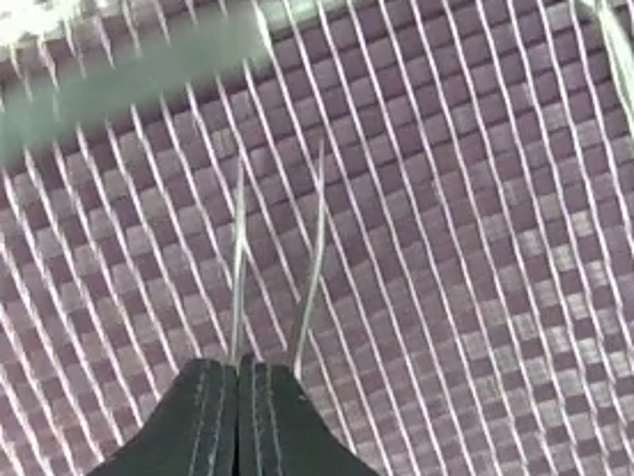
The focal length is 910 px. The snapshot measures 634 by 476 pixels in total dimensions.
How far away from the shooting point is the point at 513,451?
7.16 inches

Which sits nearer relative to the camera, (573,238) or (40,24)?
(40,24)

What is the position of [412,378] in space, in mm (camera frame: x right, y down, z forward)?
(18, 27, 175)

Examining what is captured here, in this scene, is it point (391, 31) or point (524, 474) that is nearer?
point (391, 31)

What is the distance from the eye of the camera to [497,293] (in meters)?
0.173

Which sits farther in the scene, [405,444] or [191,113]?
[405,444]

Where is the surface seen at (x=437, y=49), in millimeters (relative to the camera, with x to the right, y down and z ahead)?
(21, -32, 159)

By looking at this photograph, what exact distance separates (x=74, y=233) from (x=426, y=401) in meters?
0.074

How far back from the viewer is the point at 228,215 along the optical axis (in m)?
0.158

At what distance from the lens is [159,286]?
15.9 centimetres

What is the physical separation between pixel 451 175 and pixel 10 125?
78 millimetres

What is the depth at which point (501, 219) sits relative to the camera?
16.9 cm

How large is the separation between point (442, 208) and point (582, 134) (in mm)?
28

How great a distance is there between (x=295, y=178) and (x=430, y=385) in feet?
0.163

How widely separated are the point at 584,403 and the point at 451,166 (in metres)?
0.056

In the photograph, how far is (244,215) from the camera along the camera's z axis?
0.520ft

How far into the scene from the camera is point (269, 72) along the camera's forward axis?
0.154 meters

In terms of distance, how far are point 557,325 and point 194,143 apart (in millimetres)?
77

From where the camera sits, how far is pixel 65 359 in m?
0.161

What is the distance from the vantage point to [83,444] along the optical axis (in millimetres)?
168

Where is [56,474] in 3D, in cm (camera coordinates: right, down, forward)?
(-5.1, 4.6, 17.1)
